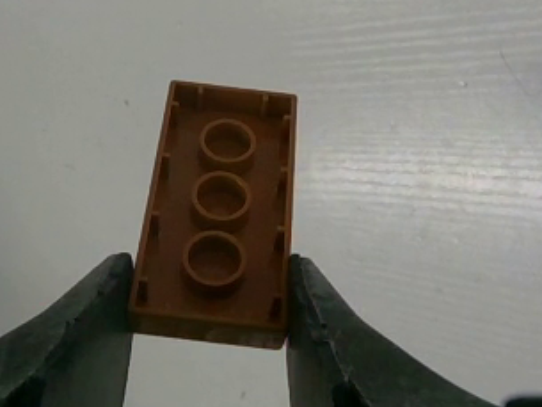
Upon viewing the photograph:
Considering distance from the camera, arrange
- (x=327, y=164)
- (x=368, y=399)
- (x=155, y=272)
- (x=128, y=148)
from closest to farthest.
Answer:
(x=368, y=399), (x=155, y=272), (x=327, y=164), (x=128, y=148)

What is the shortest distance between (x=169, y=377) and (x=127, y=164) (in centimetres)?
13.9

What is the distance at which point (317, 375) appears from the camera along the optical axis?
0.09 meters

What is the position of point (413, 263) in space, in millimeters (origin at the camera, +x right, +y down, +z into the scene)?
(62, 26, 310)

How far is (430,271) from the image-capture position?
30.5cm

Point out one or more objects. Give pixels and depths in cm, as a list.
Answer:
- flat brown plastic plate [217,215]: 15.6 cm
- white tabletop [505,29]: 25.5 cm

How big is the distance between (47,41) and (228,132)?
0.950 feet

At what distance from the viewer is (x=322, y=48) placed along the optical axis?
0.994ft

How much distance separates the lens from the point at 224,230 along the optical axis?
15.3cm

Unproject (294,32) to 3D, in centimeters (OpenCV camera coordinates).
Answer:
(1.0, -7.6, 30.9)

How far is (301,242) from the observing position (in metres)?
0.34

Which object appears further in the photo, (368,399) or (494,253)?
(494,253)

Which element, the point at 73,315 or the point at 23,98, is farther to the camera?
the point at 23,98

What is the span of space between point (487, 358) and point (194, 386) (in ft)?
0.64

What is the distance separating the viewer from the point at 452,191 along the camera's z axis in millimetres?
287

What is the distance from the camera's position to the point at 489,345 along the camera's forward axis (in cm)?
30.0

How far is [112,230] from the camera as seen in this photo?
431 mm

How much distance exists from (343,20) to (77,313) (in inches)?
8.58
